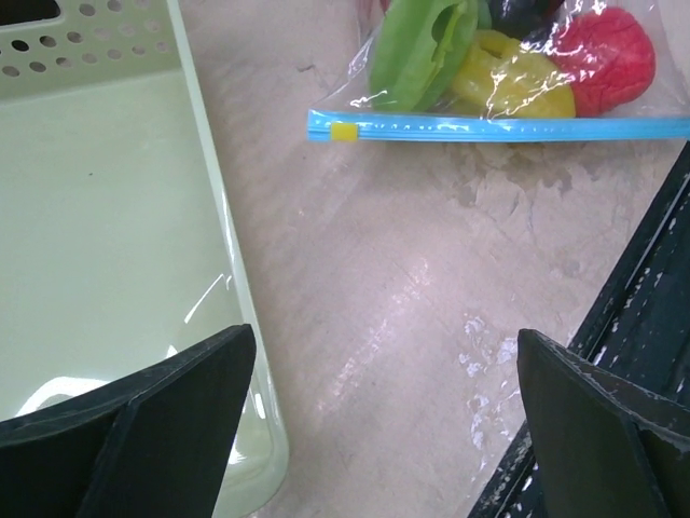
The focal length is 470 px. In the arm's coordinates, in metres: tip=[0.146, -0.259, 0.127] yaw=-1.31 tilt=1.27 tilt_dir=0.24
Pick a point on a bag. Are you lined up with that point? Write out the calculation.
Bag: at (475, 70)
Where the gripper would land, going straight down: (379, 395)
Offset right in the picture: about 0.056 m
Offset up in the picture: about 0.191 m
Picture right, in the arm's axes = (cos(yaw), sin(yaw)) = (cos(-1.31), sin(-1.31)) = (0.258, -0.966)
Picture up, in the arm's axes = (-sin(yaw), cos(yaw)) = (0.966, 0.258)
Move = offset right * picture right + offset up * picture up = 0.056 * (0.258, -0.966) + 0.191 * (0.966, 0.258) = (0.199, -0.005) m
Target = tip + move = (0.146, -0.259) + (0.199, -0.005) = (0.345, -0.264) m
Distance to move = sqrt(0.199^2 + (-0.005)^2) = 0.199 m
Lined up (within 0.02 m)? 0.199 >= 0.02, so no
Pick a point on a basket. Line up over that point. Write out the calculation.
Basket: at (91, 247)
Where the gripper would land, going straight down: (379, 395)
Offset right in the picture: about -0.169 m
Offset up in the picture: about 0.079 m
Picture right, in the arm's axes = (cos(yaw), sin(yaw)) = (cos(-1.31), sin(-1.31)) = (0.258, -0.966)
Picture up, in the arm's axes = (-sin(yaw), cos(yaw)) = (0.966, 0.258)
Move = offset right * picture right + offset up * picture up = -0.169 * (0.258, -0.966) + 0.079 * (0.966, 0.258) = (0.033, 0.184) m
Target = tip + move = (0.146, -0.259) + (0.033, 0.184) = (0.179, -0.075) m
Distance to move = sqrt(0.033^2 + 0.184^2) = 0.187 m
Lined up before moving (within 0.02 m)? 0.187 >= 0.02, so no
